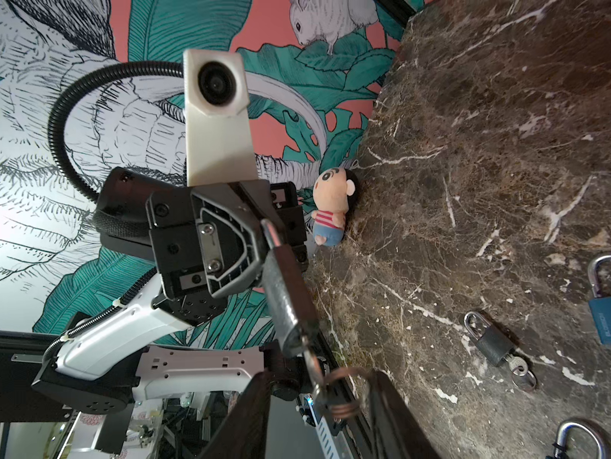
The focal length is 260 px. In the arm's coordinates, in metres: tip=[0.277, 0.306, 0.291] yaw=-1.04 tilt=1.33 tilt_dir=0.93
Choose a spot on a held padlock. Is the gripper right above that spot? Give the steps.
Held padlock: pixel (288, 302)
Going straight down, the gripper lands at: (593, 415)
Gap right in the image ≈ 0.019 m, after correcting for the viewing angle (in raw pixels, the point is left of the landing spot)
Gap up in the image ≈ 0.018 m
Image right, in the arm's axes = (cos(yaw), sin(yaw)) = (cos(-1.04), sin(-1.04)) = (0.506, -0.862)
Image up, in the arm's axes = (-sin(yaw), cos(yaw)) = (0.862, 0.506)
Move = gap right × image right + gap up × image up = 0.019 × (0.506, -0.862) + 0.018 × (0.862, 0.506) = (0.025, -0.007) m
Target = tip + move = (0.277, 0.306) + (0.025, -0.007) = (0.302, 0.299) m
Length of the move = √(0.025² + (-0.007)²) = 0.026 m
Lined up (within 0.02 m)? 0.026 ≥ 0.02, so no
